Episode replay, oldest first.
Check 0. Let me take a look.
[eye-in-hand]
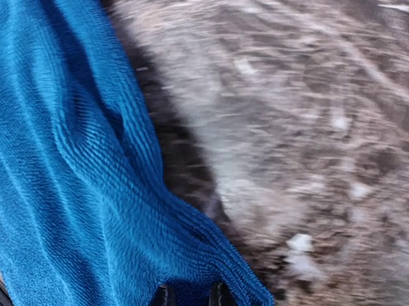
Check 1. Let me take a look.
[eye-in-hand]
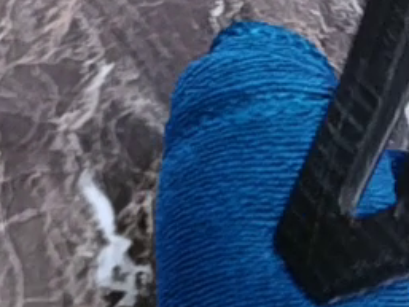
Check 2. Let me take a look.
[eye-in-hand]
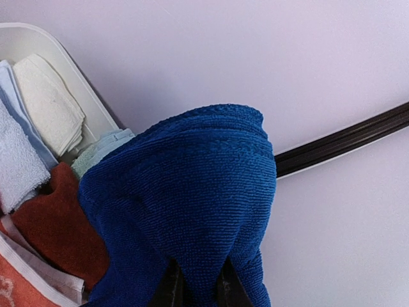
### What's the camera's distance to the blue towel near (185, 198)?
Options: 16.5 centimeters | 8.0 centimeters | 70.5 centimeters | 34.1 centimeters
8.0 centimeters

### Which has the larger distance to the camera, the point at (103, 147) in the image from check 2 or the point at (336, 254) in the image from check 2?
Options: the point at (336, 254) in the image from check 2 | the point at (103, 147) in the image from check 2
the point at (336, 254) in the image from check 2

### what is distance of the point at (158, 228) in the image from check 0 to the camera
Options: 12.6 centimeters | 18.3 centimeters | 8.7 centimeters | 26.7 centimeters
8.7 centimeters

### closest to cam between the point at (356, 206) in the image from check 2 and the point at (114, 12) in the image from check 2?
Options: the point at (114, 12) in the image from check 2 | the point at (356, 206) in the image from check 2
the point at (114, 12) in the image from check 2

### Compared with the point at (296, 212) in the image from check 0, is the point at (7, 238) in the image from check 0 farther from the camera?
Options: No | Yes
Yes

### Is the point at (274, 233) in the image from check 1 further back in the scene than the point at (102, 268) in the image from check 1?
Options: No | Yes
No

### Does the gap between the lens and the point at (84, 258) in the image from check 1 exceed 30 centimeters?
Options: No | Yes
No

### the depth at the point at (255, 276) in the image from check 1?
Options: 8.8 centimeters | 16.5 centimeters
8.8 centimeters

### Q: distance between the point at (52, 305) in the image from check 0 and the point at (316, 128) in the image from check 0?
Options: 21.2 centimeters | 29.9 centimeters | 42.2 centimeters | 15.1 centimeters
15.1 centimeters

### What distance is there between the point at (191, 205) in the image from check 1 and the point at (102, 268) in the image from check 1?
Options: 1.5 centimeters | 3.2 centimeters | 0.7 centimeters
3.2 centimeters

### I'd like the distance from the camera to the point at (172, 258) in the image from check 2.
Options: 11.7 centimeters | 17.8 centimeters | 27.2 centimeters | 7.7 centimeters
7.7 centimeters

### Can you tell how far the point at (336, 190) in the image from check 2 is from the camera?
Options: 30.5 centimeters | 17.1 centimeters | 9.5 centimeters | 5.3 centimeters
30.5 centimeters

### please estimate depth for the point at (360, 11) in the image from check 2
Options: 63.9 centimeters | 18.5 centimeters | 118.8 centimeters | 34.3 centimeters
18.5 centimeters

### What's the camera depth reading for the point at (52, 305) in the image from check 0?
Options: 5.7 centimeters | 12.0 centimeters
12.0 centimeters

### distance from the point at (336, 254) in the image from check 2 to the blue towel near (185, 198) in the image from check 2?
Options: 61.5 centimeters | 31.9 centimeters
31.9 centimeters

